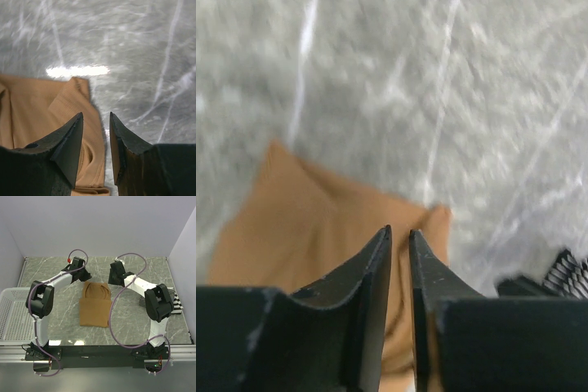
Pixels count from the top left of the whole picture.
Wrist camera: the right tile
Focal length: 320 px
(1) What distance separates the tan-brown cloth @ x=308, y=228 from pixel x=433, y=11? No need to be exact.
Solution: About 16 cm
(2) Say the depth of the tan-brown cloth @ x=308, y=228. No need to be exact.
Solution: About 20 cm
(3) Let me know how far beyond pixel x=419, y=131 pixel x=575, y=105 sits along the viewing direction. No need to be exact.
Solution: About 12 cm
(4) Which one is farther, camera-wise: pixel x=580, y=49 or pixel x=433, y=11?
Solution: Pixel x=580, y=49
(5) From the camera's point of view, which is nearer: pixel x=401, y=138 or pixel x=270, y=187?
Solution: Pixel x=270, y=187
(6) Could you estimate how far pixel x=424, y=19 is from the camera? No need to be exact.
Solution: About 21 cm
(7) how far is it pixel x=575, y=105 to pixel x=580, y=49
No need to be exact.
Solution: About 6 cm
